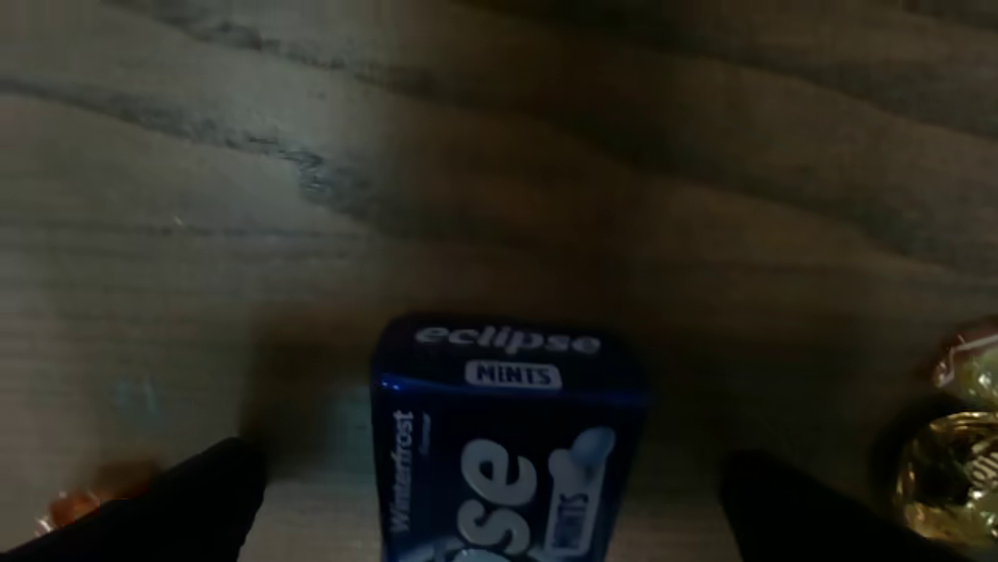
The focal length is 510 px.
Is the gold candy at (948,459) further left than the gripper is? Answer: No.
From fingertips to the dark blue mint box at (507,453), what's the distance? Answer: 30 mm.
